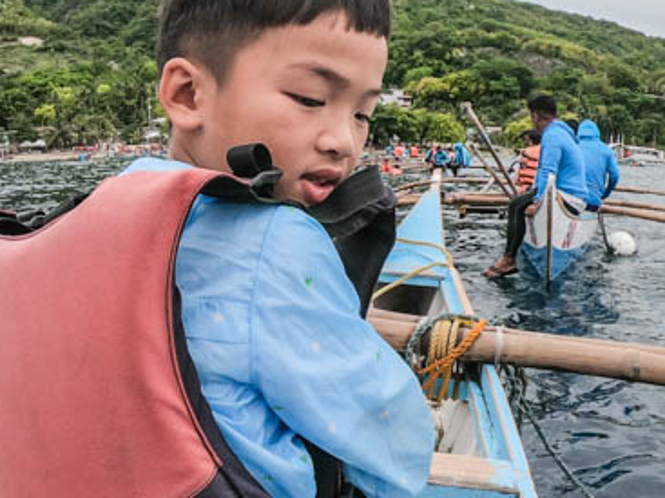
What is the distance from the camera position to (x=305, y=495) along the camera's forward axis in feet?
4.19

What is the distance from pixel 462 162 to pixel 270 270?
38.7 metres

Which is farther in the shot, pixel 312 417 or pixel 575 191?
pixel 575 191

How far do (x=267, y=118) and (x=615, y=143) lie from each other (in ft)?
270

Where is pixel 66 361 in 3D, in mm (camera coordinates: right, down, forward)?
(-438, 189, 1182)

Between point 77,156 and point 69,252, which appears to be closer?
point 69,252

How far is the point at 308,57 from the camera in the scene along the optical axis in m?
1.59

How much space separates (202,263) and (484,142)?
40.1 feet

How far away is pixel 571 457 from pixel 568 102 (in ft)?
265

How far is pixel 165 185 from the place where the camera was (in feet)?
3.92

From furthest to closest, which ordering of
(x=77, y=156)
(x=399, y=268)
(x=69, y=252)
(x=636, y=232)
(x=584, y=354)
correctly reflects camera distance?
(x=77, y=156), (x=636, y=232), (x=399, y=268), (x=584, y=354), (x=69, y=252)

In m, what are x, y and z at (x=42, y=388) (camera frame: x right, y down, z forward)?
(-0.49, 0.24, 1.21)

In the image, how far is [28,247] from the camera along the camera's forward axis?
4.20ft

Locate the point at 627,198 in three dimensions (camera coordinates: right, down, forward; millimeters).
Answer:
(9905, -1624, 23979)

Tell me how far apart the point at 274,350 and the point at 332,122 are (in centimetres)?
60

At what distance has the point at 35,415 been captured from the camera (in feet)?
3.99

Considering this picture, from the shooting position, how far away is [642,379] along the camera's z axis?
4.05 m

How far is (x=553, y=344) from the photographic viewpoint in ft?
14.1

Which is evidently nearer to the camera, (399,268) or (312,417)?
(312,417)

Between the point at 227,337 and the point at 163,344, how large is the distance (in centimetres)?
13

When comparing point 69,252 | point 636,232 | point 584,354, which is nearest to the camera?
point 69,252

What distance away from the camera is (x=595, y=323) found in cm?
884

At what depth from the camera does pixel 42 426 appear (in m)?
1.21
